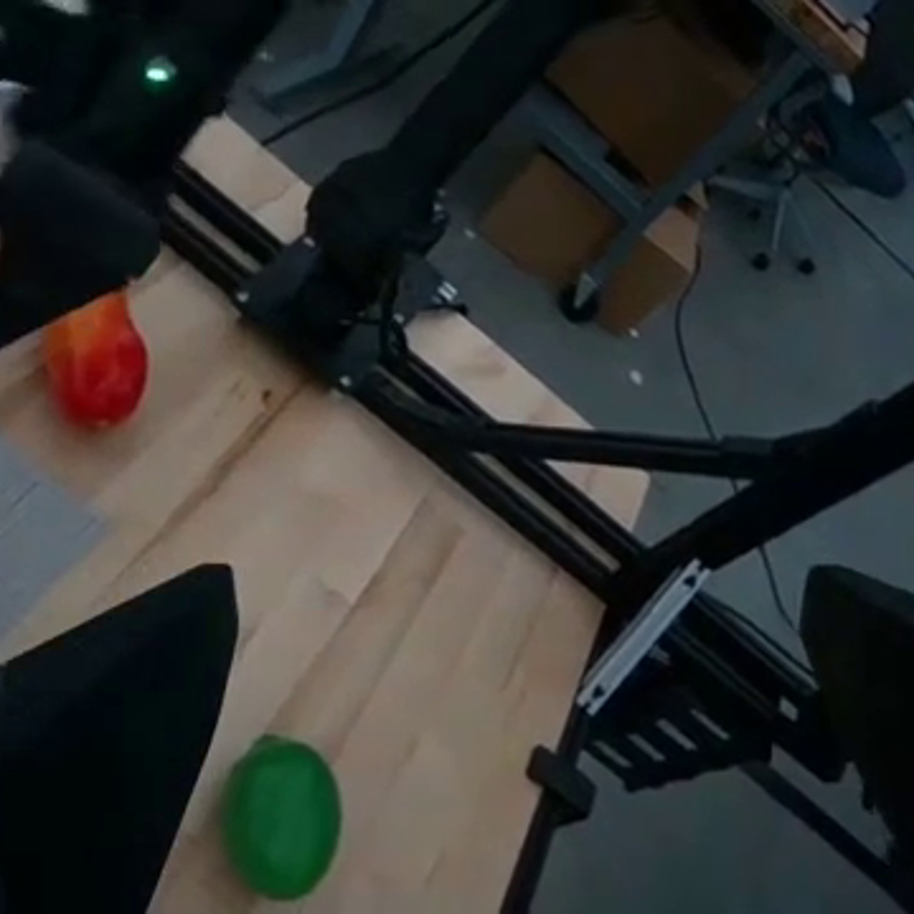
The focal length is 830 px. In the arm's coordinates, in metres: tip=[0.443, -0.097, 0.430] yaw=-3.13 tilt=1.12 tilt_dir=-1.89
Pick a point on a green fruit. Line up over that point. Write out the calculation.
Green fruit: pixel (283, 803)
Where the gripper would land: below the picture
Offset right in the picture ~ 0.121 m
Offset up in the picture ~ 0.084 m
Picture right, in the arm's axes = (cos(yaw), sin(yaw)) = (cos(-3.13), sin(-3.13)) = (-1.000, -0.012)
Picture up, in the arm's axes = (-sin(yaw), cos(yaw)) = (0.012, -1.000)
Move = offset right * picture right + offset up * picture up = 0.121 * (-1.000, -0.012) + 0.084 * (0.012, -1.000) = (-0.120, -0.085) m
Target = tip + move = (0.443, -0.097) + (-0.120, -0.085) = (0.323, -0.182) m
Distance to move = sqrt((-0.120)**2 + (-0.085)**2) = 0.147 m
Already lined up (within 0.02 m)? 0.147 >= 0.02, so no
